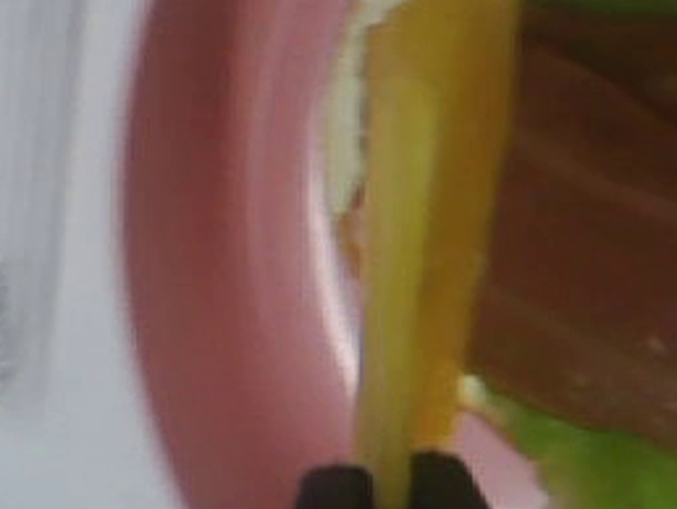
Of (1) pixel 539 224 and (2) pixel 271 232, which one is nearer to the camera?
(1) pixel 539 224

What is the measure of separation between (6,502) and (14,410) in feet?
0.07

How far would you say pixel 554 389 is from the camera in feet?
0.59

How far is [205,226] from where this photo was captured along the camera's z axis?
22.6 centimetres

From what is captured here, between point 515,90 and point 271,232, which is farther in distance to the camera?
point 271,232

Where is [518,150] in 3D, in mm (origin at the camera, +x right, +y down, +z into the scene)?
(24, -14, 172)

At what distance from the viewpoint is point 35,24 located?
26.3 centimetres

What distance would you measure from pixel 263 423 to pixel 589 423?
6.8 cm

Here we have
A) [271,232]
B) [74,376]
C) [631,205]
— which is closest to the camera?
[631,205]

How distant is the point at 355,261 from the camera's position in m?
0.23

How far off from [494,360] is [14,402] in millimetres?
141

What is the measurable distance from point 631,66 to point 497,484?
8.6 cm

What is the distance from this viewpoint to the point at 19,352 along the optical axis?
0.931 feet

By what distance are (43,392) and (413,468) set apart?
182mm

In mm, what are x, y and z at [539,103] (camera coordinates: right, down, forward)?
(26, -20, 172)

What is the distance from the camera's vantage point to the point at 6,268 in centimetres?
28.0

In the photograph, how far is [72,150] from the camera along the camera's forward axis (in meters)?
0.27

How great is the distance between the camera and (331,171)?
0.22 m

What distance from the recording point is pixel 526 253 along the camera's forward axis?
0.17 m

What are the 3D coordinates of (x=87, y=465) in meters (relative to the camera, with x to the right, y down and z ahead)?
(-0.053, 0.045, 0.281)

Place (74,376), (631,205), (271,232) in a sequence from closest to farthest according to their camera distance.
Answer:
1. (631,205)
2. (271,232)
3. (74,376)
